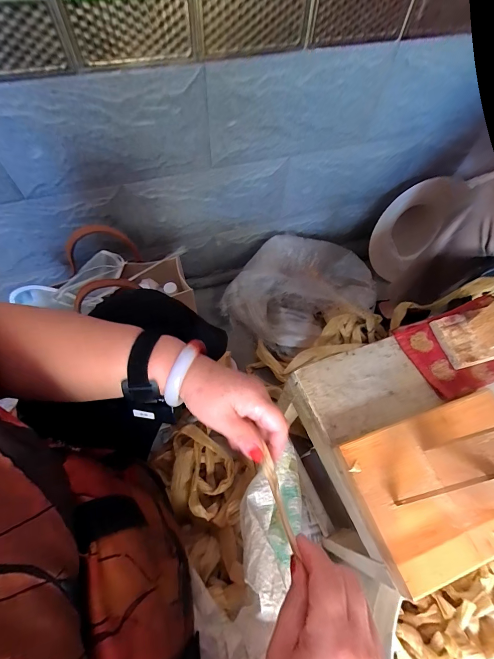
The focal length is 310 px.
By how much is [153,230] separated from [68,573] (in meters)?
0.756

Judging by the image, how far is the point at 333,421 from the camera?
374 mm

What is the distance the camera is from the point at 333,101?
27.61 inches

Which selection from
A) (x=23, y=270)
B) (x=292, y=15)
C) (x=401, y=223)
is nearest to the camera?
(x=292, y=15)

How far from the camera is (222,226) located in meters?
0.882

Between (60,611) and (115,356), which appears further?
(115,356)

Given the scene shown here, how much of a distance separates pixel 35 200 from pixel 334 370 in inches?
27.39

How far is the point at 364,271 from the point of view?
946mm

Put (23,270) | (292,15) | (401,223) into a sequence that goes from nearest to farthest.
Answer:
(292,15) < (23,270) < (401,223)

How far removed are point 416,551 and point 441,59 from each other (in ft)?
3.132

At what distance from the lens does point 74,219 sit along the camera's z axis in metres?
0.721

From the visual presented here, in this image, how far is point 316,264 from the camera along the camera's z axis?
0.959m

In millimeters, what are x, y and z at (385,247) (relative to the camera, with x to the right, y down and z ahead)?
(467, -277, 1043)

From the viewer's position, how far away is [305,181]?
0.845 meters

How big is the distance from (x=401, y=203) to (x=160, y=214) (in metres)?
0.701

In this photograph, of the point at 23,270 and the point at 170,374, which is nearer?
the point at 170,374

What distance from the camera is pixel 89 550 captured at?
0.238 meters

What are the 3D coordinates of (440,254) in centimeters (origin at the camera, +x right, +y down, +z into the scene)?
(46.2, -17.9, 74.0)

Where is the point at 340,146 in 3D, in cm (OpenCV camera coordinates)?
(23.9, -46.8, 79.2)

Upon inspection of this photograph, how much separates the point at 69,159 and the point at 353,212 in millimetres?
808

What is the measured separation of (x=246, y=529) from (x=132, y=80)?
0.727 metres

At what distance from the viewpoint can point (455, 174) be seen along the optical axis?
3.423 feet

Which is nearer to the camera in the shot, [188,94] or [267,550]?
[267,550]
